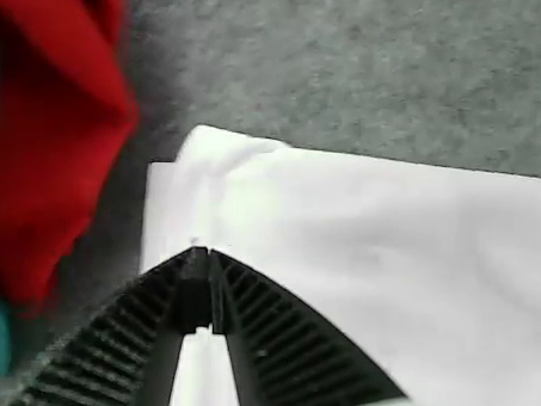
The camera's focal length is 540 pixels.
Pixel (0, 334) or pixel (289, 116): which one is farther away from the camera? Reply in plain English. Comparing pixel (289, 116) and pixel (0, 334), the more distant object is pixel (289, 116).
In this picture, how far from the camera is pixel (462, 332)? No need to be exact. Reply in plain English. The camera depth at pixel (462, 332) is 8 inches.
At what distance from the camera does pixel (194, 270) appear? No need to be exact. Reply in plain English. The camera depth at pixel (194, 270) is 5 inches.
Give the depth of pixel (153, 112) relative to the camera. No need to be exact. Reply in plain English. The distance between the lens and pixel (153, 112) is 8 inches.
